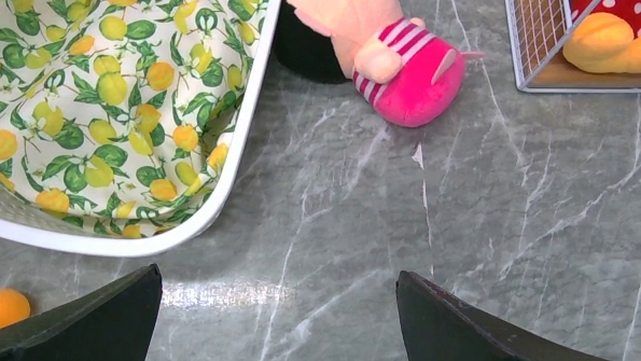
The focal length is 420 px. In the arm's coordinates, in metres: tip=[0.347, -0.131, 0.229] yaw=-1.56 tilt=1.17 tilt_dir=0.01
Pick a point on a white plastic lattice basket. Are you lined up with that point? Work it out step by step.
White plastic lattice basket: at (115, 243)
Where the gripper would land, going straight down: (287, 322)
Gap right in the picture ≈ -0.118 m
Gap up in the picture ≈ 0.045 m
Picture right, in the arm's axes = (cos(yaw), sin(yaw)) = (cos(-1.56), sin(-1.56)) = (0.011, -1.000)
Picture up, in the arm's axes = (-sin(yaw), cos(yaw)) = (1.000, 0.011)
Move = gap right · picture right + gap up · picture up = -0.118 · (0.011, -1.000) + 0.045 · (1.000, 0.011) = (0.044, 0.118) m
New position = tip + move = (0.347, -0.131) + (0.044, 0.118) = (0.391, -0.013) m
Distance to move = √(0.044² + 0.118²) = 0.126 m
Lined up (within 0.02 m)? 0.126 ≥ 0.02, so no
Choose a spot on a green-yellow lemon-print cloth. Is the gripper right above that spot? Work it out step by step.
Green-yellow lemon-print cloth: at (92, 75)
Where the gripper would land, going straight down: (287, 322)
Gap right in the picture ≈ -0.146 m
Gap up in the picture ≈ 0.171 m
Picture right, in the arm's axes = (cos(yaw), sin(yaw)) = (cos(-1.56), sin(-1.56)) = (0.011, -1.000)
Picture up, in the arm's axes = (-sin(yaw), cos(yaw)) = (1.000, 0.011)
Move = gap right · picture right + gap up · picture up = -0.146 · (0.011, -1.000) + 0.171 · (1.000, 0.011) = (0.169, 0.148) m
New position = tip + move = (0.347, -0.131) + (0.169, 0.148) = (0.516, 0.017) m
Distance to move = √(0.169² + 0.148²) = 0.225 m
Lined up (within 0.02 m)? 0.225 ≥ 0.02, so no
